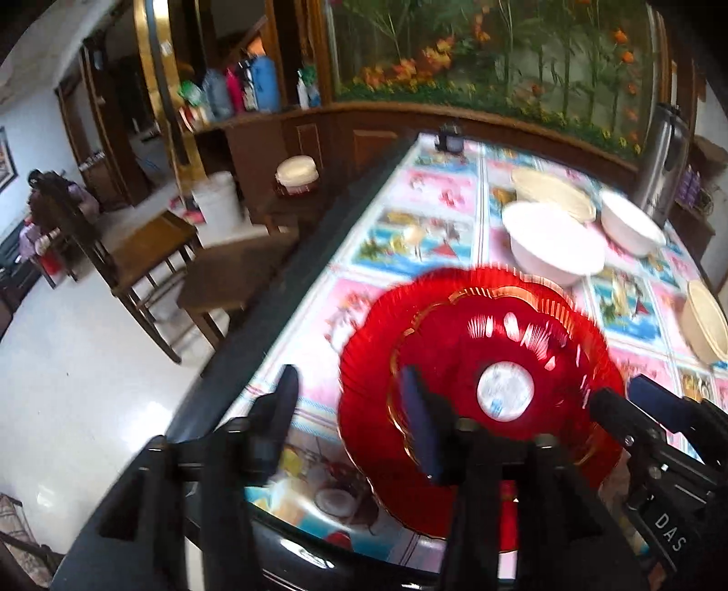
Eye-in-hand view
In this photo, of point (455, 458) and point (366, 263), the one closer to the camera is point (455, 458).
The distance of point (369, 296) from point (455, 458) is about 20 cm.
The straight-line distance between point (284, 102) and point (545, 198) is 143 cm.
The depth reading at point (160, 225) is 99 cm.
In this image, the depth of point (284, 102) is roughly 123 cm.
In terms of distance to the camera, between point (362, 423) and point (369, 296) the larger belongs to point (369, 296).
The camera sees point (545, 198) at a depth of 36 cm.
